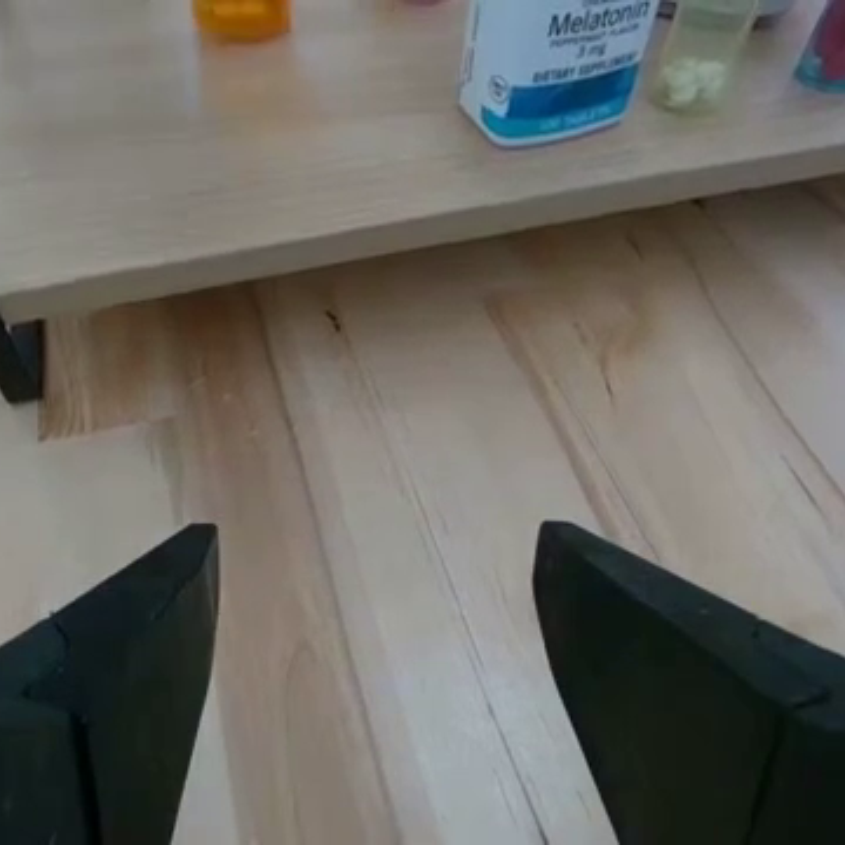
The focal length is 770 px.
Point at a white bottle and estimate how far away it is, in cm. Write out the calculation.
Position in the image: (552, 50)
Edge pixels: (463, 73), (637, 73)
Size in the image = 637 - 463 = 174 px
Actual size: about 5.2 cm
Depth = focal length * actual size / size in the image = 770 * 5.2 / 174 = 23.0 cm
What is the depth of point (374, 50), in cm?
29.1
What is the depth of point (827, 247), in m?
0.283
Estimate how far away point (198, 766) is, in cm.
18.2
